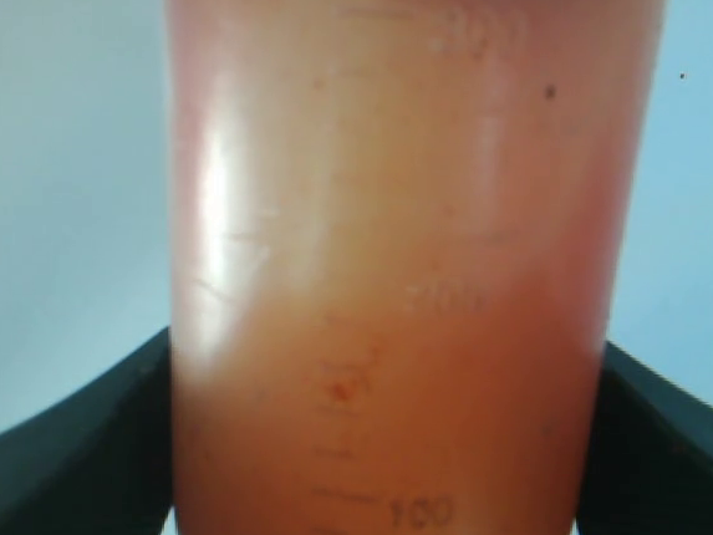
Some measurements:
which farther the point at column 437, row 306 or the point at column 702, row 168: the point at column 702, row 168
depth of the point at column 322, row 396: 0.08 metres
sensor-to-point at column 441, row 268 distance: 0.07 metres
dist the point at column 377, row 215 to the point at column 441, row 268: 0.01 metres
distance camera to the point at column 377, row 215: 0.07 metres
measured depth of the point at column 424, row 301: 0.07 metres
